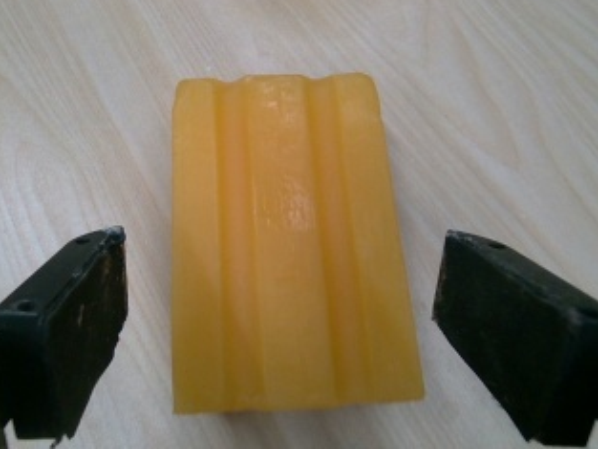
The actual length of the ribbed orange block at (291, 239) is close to 10.5 centimetres.
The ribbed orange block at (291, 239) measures 7.0 centimetres across.
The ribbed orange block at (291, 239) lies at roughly 12.8 centimetres from the camera.
